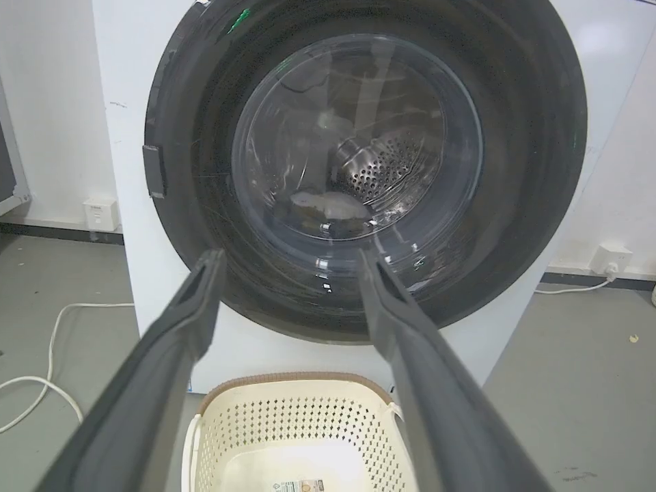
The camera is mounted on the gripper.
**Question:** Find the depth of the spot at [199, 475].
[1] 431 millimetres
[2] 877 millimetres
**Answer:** [1]

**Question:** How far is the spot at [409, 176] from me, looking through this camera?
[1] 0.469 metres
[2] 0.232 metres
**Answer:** [1]

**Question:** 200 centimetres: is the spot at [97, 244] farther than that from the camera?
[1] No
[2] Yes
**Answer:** [1]

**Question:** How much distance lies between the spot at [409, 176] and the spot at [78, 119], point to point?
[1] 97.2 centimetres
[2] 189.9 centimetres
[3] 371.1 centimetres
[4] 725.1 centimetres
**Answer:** [1]

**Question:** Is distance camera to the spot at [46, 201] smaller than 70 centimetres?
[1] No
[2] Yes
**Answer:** [1]

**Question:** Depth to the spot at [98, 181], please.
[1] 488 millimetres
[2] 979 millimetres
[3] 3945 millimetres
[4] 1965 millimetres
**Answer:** [2]

